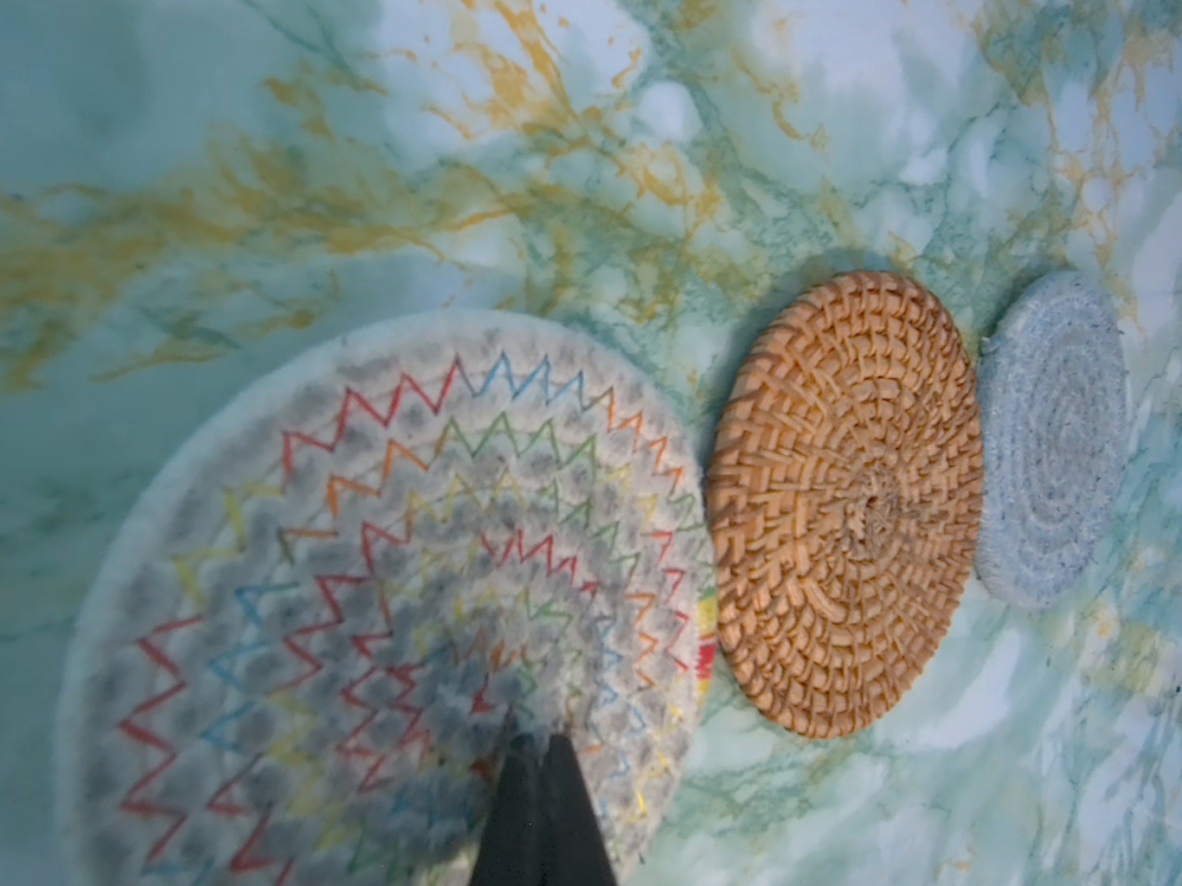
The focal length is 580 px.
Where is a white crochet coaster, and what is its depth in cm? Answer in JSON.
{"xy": [381, 580], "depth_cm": 8.5}
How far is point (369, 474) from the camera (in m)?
0.082
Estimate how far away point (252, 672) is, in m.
0.078
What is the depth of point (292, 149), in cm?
7.9
